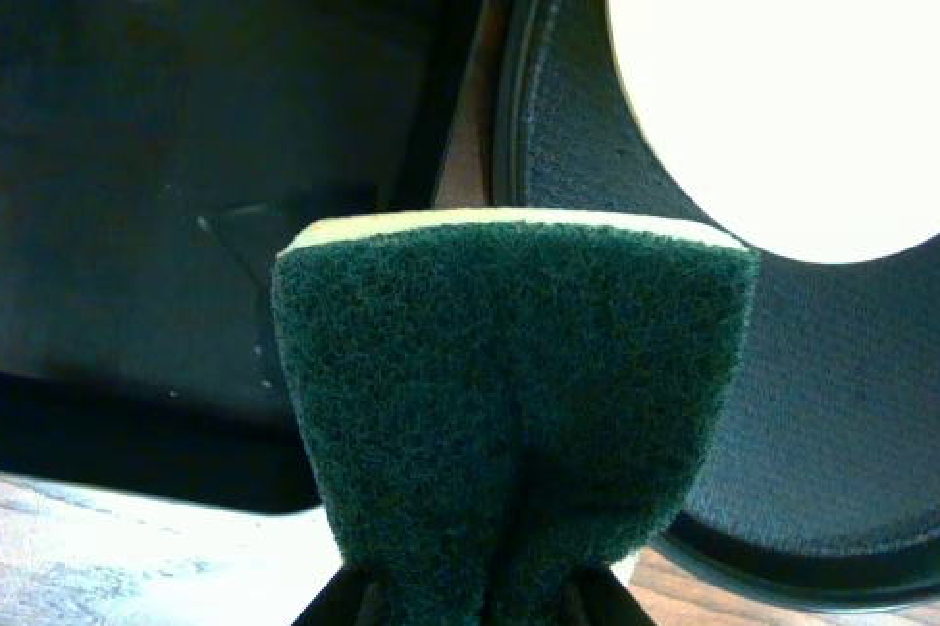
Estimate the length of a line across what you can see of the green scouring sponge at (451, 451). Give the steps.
True span: about 5.0 cm
Edge pixels: (309, 451), (704, 451)
Apparent span = 704 - 309 = 395 px
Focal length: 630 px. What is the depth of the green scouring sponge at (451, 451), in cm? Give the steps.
Depth = focal length * true span / apparent span = 630 * 5.0 / 395 = 8.0 cm
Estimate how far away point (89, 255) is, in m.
0.193
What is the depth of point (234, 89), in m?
0.192
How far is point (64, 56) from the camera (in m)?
0.181
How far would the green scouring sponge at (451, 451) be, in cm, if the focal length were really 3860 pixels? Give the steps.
Depth = focal length * true span / apparent span = 3860 * 5.0 / 395 = 48.9 cm
